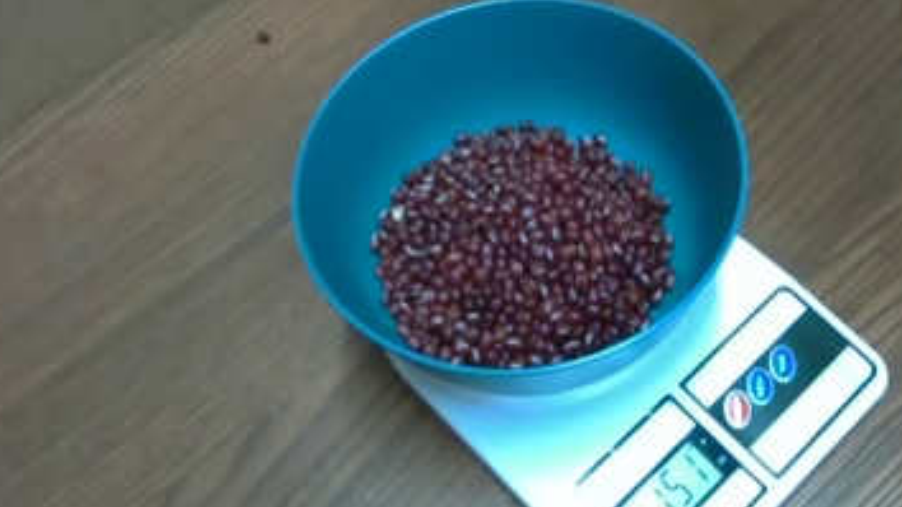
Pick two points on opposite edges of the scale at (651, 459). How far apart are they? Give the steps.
True size ≈ 14.9 cm
Opposite edges: (521, 498), (762, 257)
Size in the image = sqrt((762 - 521)^2 + (498 - 257)^2) = 341 px
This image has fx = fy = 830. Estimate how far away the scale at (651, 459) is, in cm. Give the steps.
Depth = focal length * true size / size in the image = 830 * 14.9 / 341 = 36.3 cm
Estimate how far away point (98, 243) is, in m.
0.424
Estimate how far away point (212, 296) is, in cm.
40.5
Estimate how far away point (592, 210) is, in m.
0.349
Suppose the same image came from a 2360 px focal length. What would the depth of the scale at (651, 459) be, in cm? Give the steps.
Depth = focal length * true size / size in the image = 2360 * 14.9 / 341 = 103.1 cm
